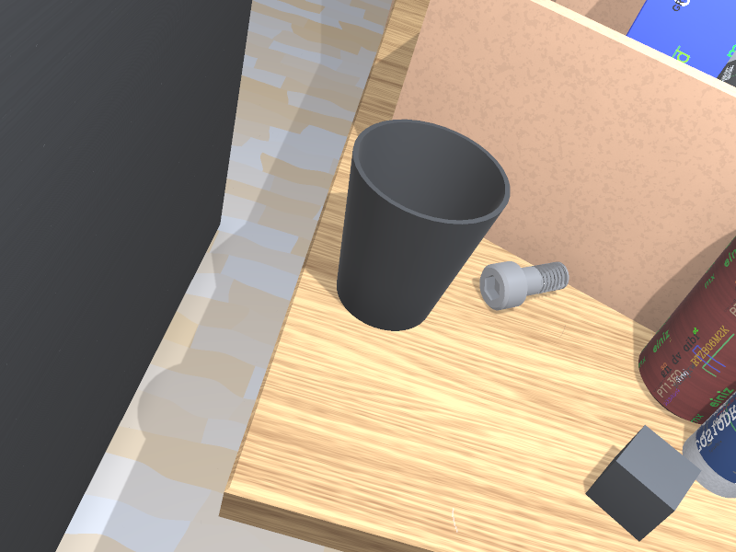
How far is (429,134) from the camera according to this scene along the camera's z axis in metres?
0.437

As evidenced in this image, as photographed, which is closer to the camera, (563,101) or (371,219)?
(371,219)

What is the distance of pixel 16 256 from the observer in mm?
571

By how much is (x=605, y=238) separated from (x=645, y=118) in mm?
89

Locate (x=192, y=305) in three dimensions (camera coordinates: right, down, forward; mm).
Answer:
(-313, 53, 1301)

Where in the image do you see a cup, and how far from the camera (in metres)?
[402,241], 0.387 metres

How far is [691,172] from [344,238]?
0.213 meters

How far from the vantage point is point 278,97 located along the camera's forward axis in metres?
1.836

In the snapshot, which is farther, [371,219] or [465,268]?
[465,268]

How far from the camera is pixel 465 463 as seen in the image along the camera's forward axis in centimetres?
39.8

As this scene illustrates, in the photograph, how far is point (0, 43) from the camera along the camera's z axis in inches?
17.97

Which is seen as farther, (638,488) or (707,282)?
(707,282)

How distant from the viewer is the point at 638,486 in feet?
1.233

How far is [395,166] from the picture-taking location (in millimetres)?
447

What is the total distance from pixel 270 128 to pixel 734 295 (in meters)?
1.448

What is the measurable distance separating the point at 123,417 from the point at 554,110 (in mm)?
881

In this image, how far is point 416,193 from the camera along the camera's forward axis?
461mm

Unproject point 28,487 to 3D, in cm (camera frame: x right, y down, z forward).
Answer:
(-35.8, 22.3, 76.8)
